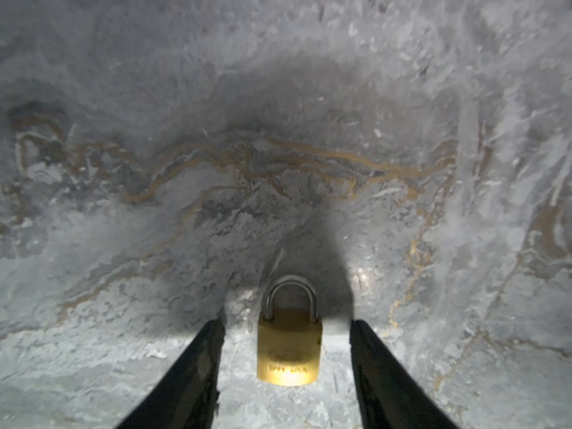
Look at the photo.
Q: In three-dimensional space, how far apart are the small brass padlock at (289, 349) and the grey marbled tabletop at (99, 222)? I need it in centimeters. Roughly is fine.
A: 8 cm
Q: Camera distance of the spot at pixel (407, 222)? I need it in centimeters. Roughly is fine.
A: 9 cm
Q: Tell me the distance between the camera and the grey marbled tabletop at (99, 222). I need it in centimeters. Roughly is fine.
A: 9 cm
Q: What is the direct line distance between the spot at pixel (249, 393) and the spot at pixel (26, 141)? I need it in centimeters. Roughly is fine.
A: 13 cm
